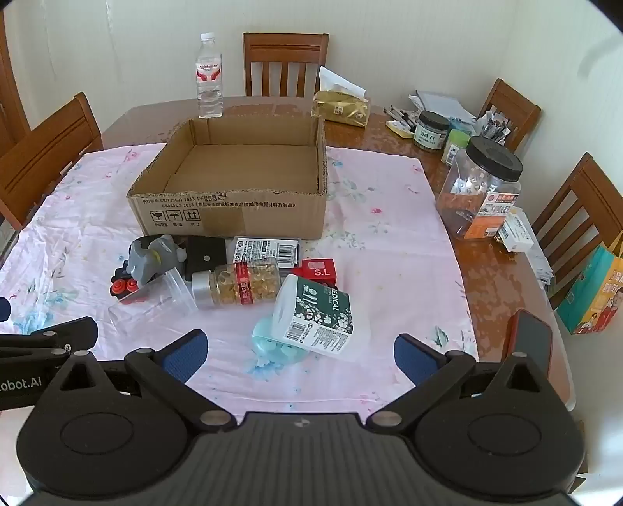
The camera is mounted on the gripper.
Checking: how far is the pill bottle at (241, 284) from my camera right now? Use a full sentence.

Along the camera's viewing axis, the pill bottle at (241, 284) is 28.9 cm out.

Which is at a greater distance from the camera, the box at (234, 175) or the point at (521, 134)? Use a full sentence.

Checking the box at (234, 175) against the point at (521, 134), the farther from the camera turns out to be the point at (521, 134).

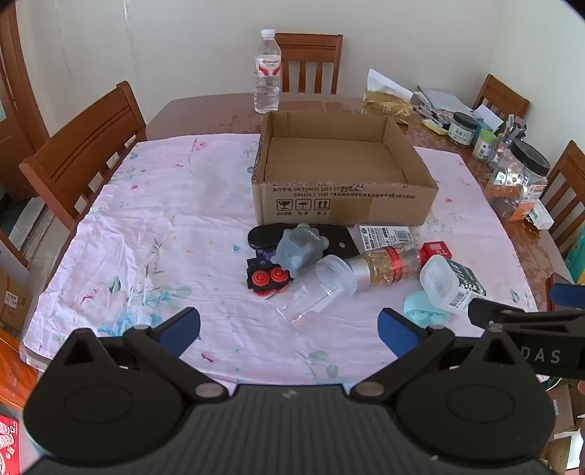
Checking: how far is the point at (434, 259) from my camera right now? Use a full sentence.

Along the camera's viewing axis, the point at (434, 259) is 28.6 cm out.

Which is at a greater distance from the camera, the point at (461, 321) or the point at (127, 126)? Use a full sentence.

Checking the point at (461, 321) against the point at (127, 126), the farther from the camera turns out to be the point at (127, 126).

